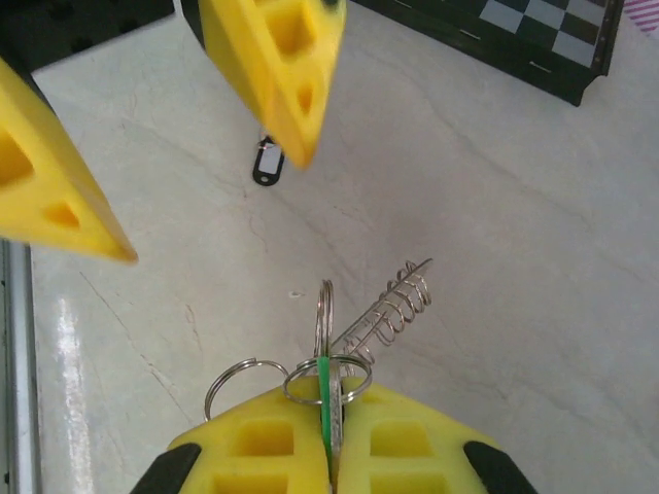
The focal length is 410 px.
Camera distance of the spot at column 563, row 274?
Answer:
~12.9 inches
What's the range from the camera to the black-headed key at pixel column 266, row 164?
Answer:
~13.0 inches
Is the gap between the camera and the spot at column 407, row 61 smaller than 8 inches? Yes or no?
Answer:
no
which is deeper the spot at column 283, row 450 or the spot at column 632, row 338
Answer:
the spot at column 632, row 338
